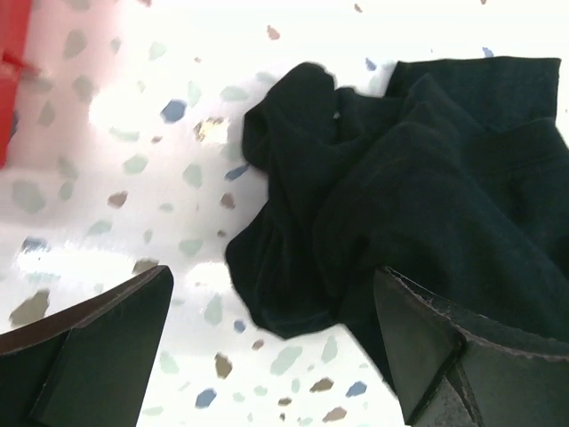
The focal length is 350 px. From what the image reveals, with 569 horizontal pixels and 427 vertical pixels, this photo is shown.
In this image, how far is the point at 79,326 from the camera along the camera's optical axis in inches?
3.26

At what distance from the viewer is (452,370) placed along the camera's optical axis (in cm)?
8.0

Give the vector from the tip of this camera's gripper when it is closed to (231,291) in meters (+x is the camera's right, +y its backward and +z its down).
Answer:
(-0.032, -0.090, 0.027)

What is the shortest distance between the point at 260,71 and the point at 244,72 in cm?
1.1

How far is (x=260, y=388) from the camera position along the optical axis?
254 mm

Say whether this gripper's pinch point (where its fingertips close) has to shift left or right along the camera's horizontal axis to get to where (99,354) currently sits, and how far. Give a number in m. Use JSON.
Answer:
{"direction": "left", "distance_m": 0.042}

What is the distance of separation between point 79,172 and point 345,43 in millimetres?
191

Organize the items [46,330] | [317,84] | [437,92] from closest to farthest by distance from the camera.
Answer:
[46,330], [317,84], [437,92]

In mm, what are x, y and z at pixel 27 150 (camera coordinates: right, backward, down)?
(-147, -192, -37)

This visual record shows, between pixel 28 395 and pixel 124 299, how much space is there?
0.040 metres

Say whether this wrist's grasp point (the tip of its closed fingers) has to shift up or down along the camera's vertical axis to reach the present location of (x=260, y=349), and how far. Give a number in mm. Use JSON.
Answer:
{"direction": "down", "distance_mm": 72}

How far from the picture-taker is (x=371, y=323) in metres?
0.167

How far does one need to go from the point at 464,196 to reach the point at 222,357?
18.8cm

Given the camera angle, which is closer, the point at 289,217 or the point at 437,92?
the point at 289,217

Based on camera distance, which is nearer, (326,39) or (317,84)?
(317,84)

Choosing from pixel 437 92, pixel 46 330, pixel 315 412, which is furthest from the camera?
pixel 315 412

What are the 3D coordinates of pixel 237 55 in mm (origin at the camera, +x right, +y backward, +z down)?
(-33, -219, -102)

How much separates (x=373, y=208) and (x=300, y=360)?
0.167 meters

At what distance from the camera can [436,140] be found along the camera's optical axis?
0.528 ft

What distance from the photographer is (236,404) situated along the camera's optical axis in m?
0.250

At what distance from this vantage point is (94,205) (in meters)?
0.205

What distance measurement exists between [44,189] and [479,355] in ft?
0.736

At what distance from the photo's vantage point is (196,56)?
211 millimetres

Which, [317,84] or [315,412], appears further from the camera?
[315,412]

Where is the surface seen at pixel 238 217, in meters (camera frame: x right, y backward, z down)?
(-0.035, -0.233, 0.001)

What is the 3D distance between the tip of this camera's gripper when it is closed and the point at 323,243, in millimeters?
26

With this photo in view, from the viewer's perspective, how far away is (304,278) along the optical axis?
0.168 meters
